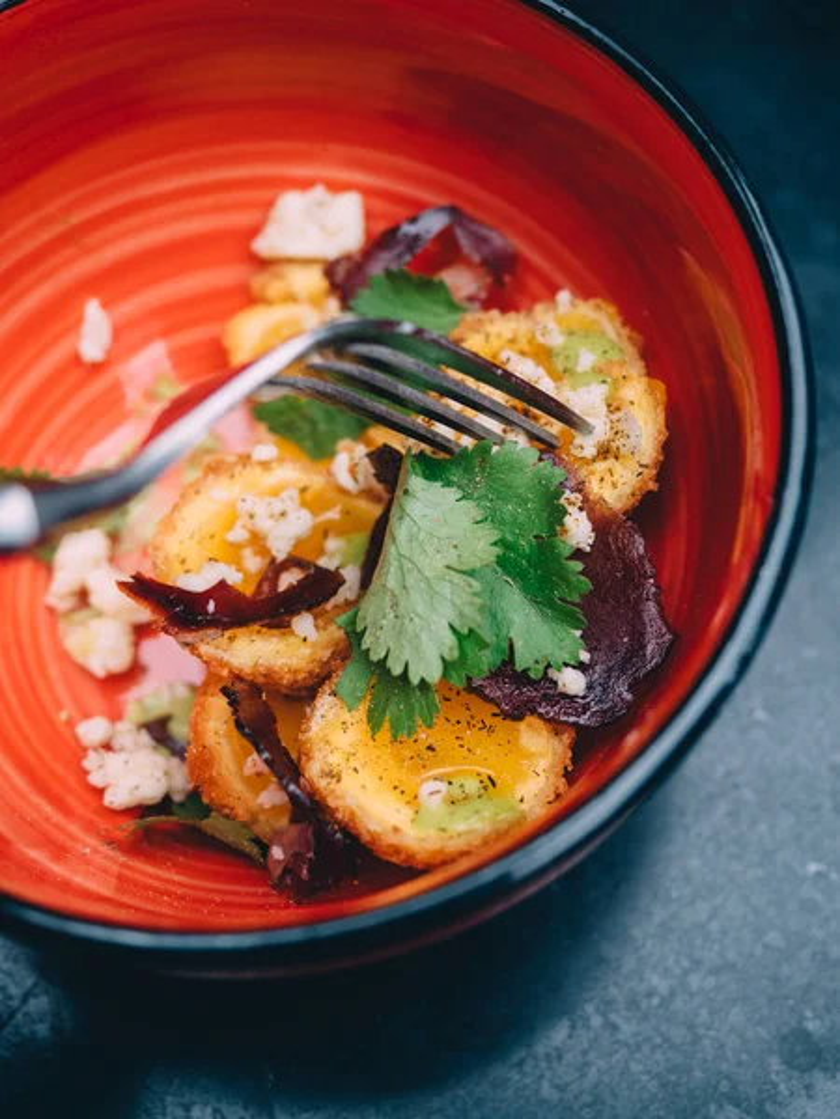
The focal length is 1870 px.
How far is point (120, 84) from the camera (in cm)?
35.1
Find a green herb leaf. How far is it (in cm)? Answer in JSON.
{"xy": [465, 584], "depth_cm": 31.2}
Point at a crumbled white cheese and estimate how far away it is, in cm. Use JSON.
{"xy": [312, 226], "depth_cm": 36.6}
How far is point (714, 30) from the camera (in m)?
0.404
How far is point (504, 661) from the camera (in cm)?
31.7
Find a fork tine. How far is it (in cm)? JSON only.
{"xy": [469, 366], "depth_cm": 32.6}
